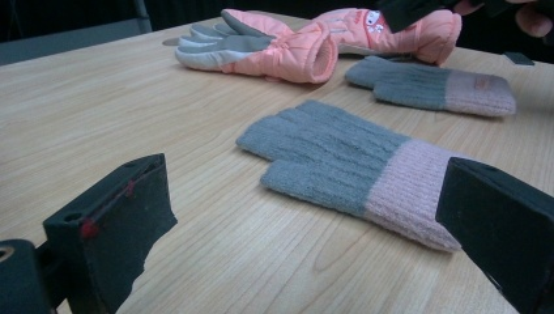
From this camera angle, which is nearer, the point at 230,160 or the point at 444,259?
the point at 444,259

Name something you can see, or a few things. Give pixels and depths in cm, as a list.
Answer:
- pink cuff (414, 194): 15.6 cm

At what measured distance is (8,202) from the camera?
17.6cm

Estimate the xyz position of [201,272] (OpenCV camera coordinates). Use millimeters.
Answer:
(-37, 56, 139)

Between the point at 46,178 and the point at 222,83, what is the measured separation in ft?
0.610

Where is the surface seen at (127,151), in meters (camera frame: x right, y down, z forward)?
(-0.115, -0.005, 0.218)

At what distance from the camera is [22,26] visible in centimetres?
125.3

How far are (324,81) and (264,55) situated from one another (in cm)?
7.0

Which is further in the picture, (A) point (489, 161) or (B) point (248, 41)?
(B) point (248, 41)

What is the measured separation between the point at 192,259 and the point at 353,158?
116mm

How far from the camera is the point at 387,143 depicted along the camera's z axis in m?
0.200

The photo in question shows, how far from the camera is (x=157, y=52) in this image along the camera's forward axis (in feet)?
1.327

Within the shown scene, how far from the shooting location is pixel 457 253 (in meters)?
0.147

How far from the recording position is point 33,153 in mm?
215

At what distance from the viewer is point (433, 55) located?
0.343 m

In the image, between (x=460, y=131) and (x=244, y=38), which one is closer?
(x=460, y=131)

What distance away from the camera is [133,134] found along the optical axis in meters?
0.237

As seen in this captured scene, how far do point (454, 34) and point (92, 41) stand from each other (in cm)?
159.0
